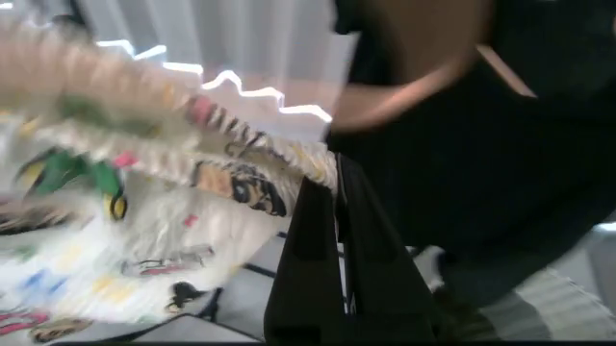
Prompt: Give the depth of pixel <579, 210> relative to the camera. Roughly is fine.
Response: 10 inches

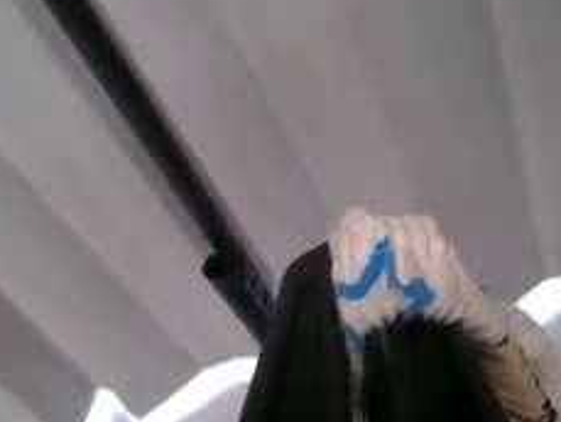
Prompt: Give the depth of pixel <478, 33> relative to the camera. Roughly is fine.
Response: 41 inches

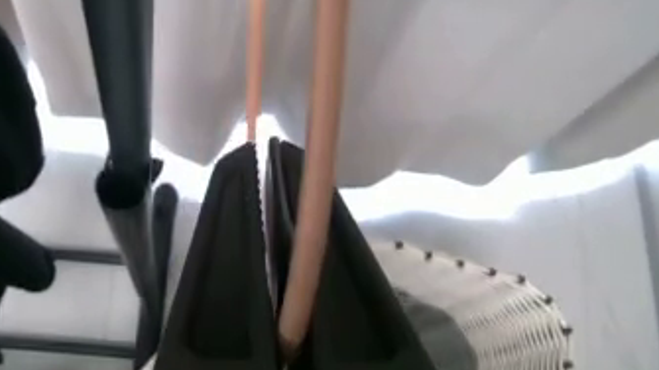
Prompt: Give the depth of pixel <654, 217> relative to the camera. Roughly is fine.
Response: 50 inches

